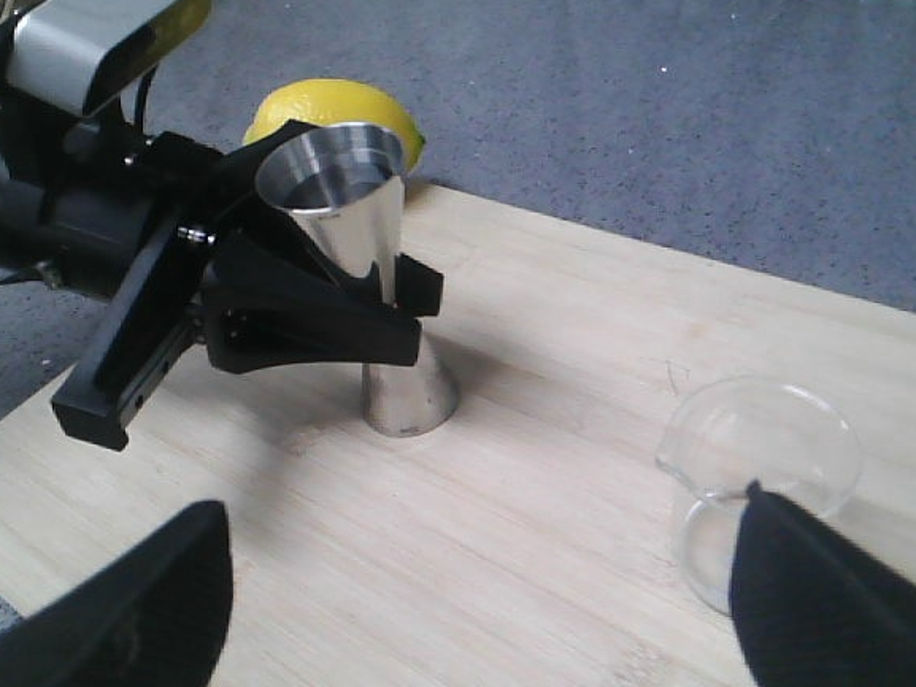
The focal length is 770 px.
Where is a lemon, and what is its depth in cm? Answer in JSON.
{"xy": [316, 102], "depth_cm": 38.6}
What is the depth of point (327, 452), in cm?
30.8
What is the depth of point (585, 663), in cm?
23.6
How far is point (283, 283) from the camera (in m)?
0.253
